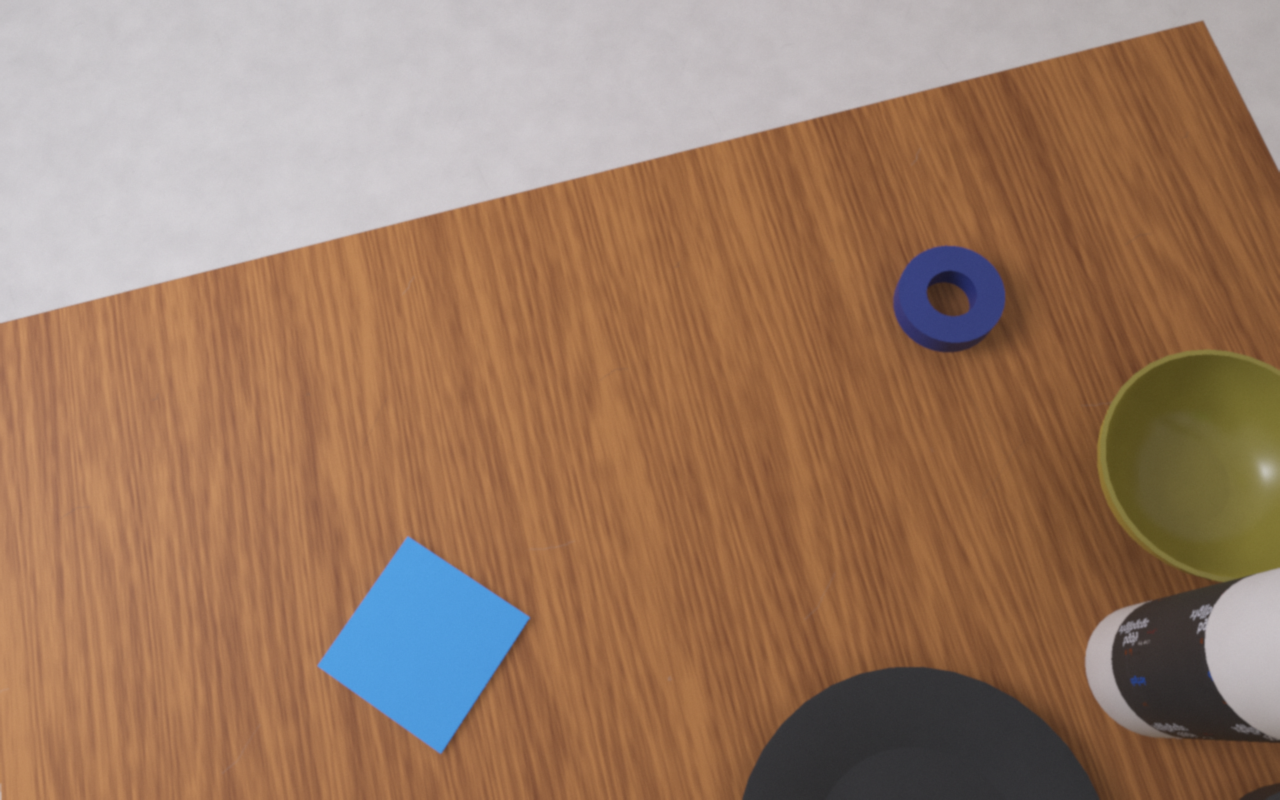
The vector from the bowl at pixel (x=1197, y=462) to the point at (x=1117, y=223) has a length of 16.9 cm.
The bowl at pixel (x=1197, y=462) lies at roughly 63.7 cm from the camera.
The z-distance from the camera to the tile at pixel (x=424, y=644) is 63.0 cm.
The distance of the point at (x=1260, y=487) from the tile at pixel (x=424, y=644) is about 52.0 cm.
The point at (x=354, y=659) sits 63.0 cm from the camera.
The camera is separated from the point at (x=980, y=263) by 66.8 cm.
